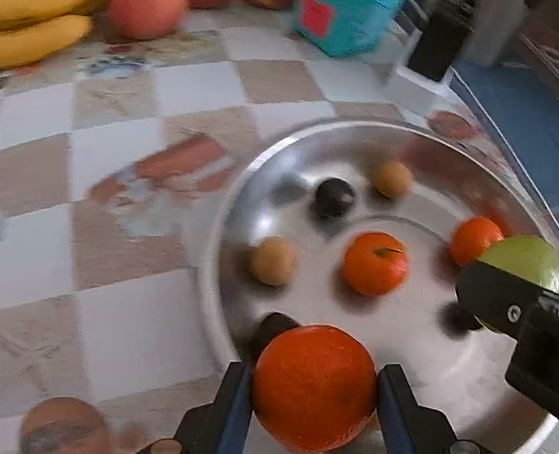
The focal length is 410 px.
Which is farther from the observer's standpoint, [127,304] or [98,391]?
[127,304]

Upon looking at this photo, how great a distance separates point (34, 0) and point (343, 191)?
12.38 inches

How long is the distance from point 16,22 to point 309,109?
27.9cm

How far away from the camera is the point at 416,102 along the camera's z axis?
331 millimetres

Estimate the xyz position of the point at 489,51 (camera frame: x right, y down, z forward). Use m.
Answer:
(0.254, -0.227, 0.422)

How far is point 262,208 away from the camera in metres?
0.238

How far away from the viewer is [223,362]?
165 millimetres

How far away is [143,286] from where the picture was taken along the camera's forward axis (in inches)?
8.36

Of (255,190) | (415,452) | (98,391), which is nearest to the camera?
(415,452)

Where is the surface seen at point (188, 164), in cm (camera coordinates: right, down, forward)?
(-6.0, -4.2, 26.1)

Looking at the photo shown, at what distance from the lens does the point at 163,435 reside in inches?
6.73

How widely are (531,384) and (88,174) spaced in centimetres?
26.0

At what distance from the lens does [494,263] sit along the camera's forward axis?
13.9cm

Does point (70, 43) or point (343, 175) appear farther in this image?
point (70, 43)

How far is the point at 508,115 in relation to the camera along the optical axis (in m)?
0.377

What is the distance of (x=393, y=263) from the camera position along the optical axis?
0.210m

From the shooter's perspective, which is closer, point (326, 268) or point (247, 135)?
point (326, 268)

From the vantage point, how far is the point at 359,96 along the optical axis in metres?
0.334

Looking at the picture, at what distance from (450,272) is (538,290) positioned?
0.488 feet

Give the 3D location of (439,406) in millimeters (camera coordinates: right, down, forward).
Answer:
(90, 100, 198)

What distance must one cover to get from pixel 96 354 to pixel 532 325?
7.65 inches

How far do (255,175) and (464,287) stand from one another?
0.436 ft

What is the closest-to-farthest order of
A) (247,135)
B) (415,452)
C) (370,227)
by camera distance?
(415,452) → (370,227) → (247,135)
